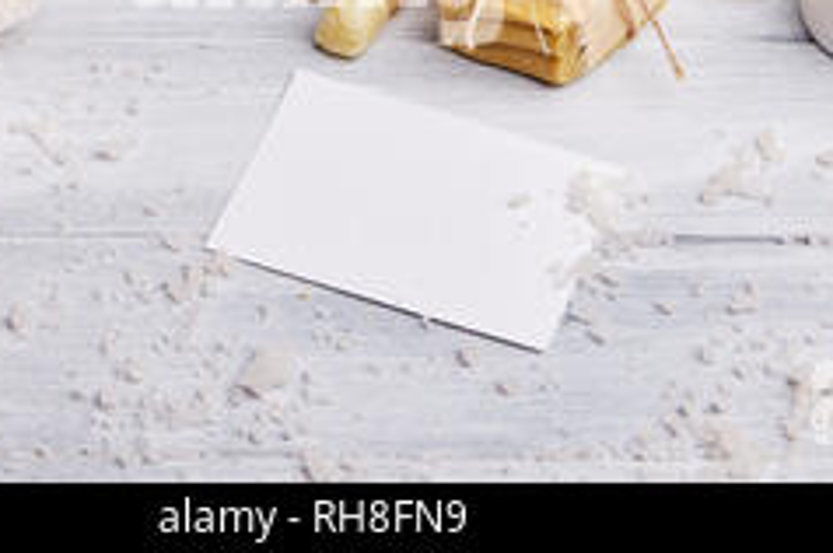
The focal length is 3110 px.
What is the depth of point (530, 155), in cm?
118.7
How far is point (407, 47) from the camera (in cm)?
122.7
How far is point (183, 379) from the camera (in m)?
1.137
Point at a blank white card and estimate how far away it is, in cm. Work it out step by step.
Pixel: (414, 211)
Endpoints: (250, 166), (586, 253)
Apparent size = √((586 − 250)² + (253 − 166)²) = 347 px
Actual size ≈ 13.1 cm
Distance = focal length × actual size / apparent size = 3110 × 13.1 / 347 = 117.4 cm
